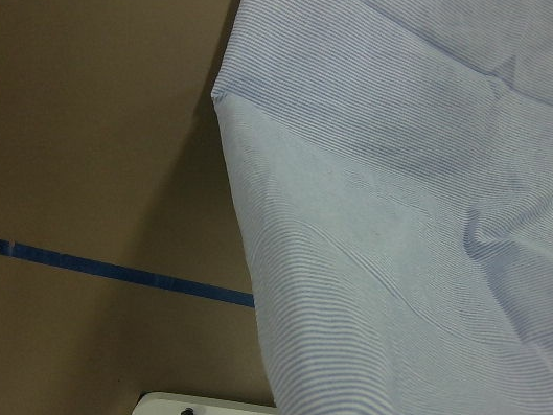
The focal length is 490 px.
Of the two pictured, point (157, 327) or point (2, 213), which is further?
point (157, 327)

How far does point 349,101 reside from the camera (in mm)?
347

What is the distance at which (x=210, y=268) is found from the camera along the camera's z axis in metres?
0.352

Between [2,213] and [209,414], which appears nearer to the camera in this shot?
[2,213]

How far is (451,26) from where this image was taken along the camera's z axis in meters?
0.376

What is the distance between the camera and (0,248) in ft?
1.047

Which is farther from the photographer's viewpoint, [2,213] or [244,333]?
[244,333]

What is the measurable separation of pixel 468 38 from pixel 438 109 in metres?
0.066

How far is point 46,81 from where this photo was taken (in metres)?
0.322

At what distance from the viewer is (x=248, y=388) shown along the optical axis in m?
0.363

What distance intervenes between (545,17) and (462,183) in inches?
6.24

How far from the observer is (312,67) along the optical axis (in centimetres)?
33.9

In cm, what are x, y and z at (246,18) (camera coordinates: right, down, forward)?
(-2.0, -12.6, 33.0)

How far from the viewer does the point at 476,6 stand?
384mm

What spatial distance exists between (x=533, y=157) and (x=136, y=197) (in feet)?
1.049

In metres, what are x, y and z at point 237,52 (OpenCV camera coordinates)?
(-0.026, -0.103, 0.328)

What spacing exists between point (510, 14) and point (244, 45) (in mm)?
226

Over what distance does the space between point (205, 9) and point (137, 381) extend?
0.264m

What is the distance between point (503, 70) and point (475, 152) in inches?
2.86

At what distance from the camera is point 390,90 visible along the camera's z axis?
1.165 feet

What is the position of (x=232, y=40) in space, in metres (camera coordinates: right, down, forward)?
(-0.029, -0.111, 0.329)
